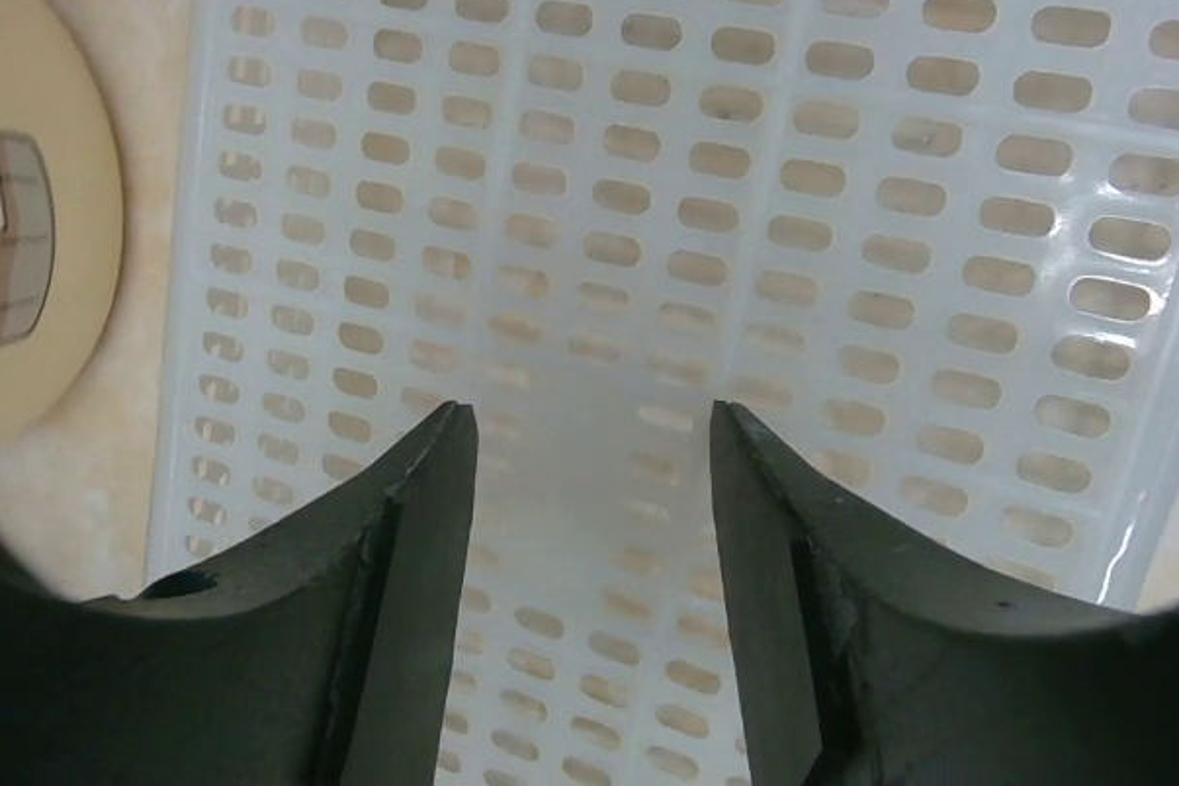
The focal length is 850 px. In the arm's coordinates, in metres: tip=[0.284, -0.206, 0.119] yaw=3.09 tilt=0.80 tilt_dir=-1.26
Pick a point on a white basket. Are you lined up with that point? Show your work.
White basket: pixel (792, 130)
Going straight down, the gripper lands at: (712, 340)
Offset right in the picture ≈ 0.021 m
Offset up in the picture ≈ 0.060 m
Picture right, in the arm's axes = (cos(yaw), sin(yaw)) = (cos(3.09), sin(3.09)) = (-0.999, 0.052)
Picture up, in the arm's axes = (-sin(yaw), cos(yaw)) = (-0.052, -0.999)
Move = offset right · picture right + offset up · picture up = 0.021 · (-0.999, 0.052) + 0.060 · (-0.052, -0.999) = (-0.024, -0.059) m
New position = tip + move = (0.284, -0.206) + (-0.024, -0.059) = (0.260, -0.265) m
Distance to move = √((-0.024)² + (-0.059)²) = 0.064 m
Lined up (within 0.02 m)? 0.064 ≥ 0.02, so no
